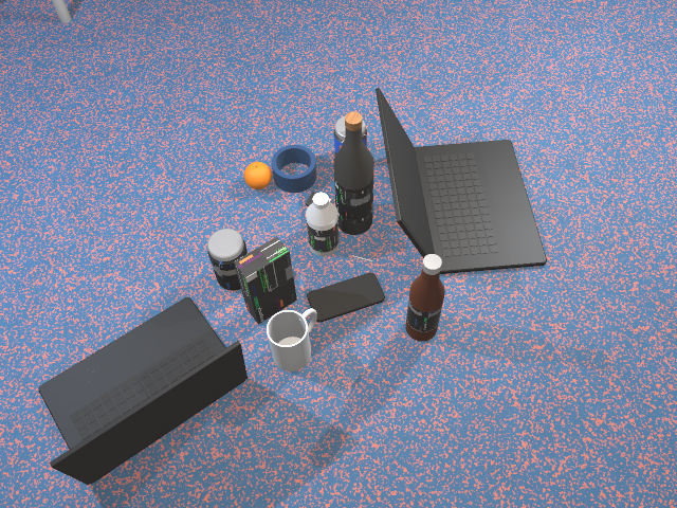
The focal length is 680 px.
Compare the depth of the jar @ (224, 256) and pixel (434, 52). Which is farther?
Pixel (434, 52).
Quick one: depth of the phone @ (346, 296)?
1.31m.
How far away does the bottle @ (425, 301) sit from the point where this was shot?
1.14m.
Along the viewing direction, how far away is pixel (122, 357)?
1.25m.
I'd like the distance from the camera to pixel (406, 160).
1.38m.
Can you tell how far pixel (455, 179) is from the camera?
1.46m.
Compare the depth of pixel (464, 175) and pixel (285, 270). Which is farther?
Pixel (464, 175).
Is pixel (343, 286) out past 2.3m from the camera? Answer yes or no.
No.
